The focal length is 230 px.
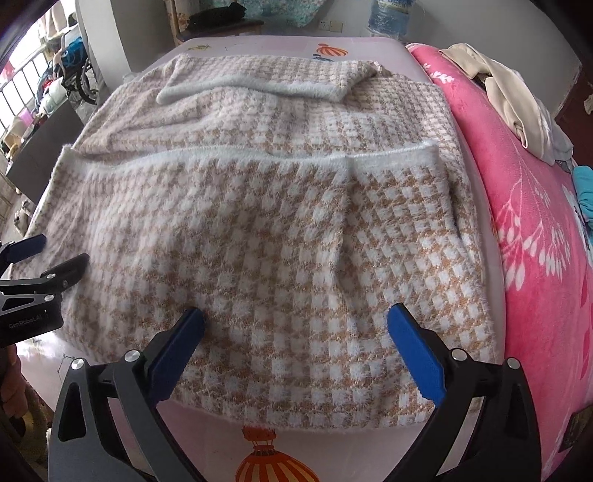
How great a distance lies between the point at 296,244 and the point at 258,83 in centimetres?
16.8

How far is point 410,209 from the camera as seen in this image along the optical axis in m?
0.143

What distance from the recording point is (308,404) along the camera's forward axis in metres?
0.096

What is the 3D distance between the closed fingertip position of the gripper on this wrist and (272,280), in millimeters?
22

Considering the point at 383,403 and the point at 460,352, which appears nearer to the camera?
the point at 460,352

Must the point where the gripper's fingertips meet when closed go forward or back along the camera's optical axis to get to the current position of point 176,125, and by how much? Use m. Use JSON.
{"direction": "forward", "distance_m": 0.040}

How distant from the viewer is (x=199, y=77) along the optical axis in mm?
200

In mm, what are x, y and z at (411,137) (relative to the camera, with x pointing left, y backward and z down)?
(-105, -168, -96)

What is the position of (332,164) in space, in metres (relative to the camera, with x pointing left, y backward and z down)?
(-0.025, -0.142, -0.053)

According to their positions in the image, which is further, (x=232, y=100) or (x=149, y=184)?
(x=232, y=100)

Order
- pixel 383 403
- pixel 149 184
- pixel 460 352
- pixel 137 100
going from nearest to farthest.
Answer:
pixel 460 352 < pixel 383 403 < pixel 149 184 < pixel 137 100

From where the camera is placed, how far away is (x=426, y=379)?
64 mm

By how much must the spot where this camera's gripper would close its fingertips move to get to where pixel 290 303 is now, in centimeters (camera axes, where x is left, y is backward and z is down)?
(0.4, 0.2, -0.4)

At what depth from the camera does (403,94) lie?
0.647 feet

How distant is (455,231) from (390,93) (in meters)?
0.168

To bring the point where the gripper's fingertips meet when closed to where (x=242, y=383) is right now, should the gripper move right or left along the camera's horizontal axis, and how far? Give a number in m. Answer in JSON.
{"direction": "left", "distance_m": 0.027}

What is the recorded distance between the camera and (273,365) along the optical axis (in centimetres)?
10.6

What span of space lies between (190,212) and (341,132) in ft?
0.396

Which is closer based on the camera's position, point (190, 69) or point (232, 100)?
point (232, 100)

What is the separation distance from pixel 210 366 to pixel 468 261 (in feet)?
0.572

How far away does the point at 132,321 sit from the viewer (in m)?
0.099

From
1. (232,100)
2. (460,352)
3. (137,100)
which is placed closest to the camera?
(460,352)

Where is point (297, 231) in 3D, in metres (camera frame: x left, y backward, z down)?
(-0.002, -0.141, -0.009)

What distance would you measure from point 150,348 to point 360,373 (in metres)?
0.103

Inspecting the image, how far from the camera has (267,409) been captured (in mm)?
92

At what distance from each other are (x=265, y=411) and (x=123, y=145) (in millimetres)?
234

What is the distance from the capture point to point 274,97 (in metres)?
0.170
